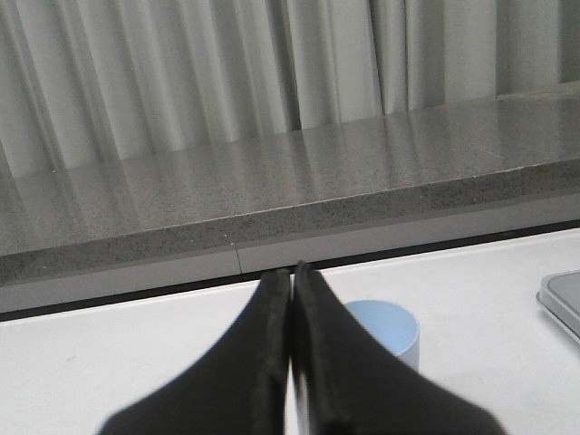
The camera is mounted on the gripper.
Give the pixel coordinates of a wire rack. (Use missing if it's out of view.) missing
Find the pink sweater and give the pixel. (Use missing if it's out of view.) missing
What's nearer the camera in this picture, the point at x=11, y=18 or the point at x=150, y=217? point at x=150, y=217
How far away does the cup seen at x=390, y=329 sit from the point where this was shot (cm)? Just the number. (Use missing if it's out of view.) 35.1
